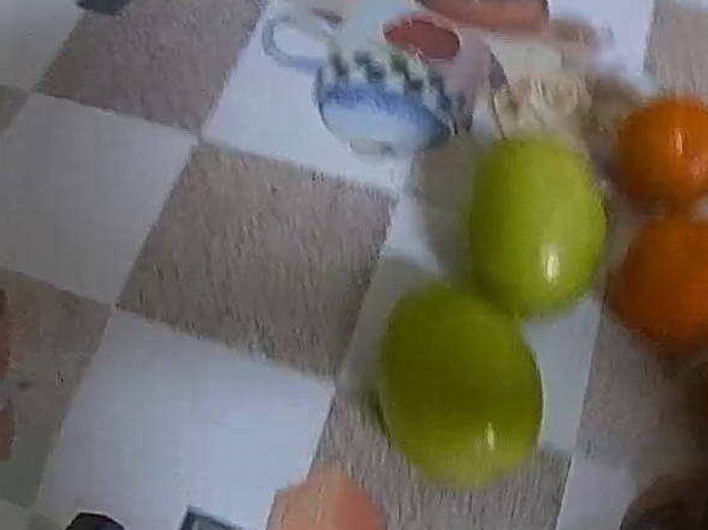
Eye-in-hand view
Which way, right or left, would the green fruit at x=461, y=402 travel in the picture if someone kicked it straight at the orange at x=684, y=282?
right
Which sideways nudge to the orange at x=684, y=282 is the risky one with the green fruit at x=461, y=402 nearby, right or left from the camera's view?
left
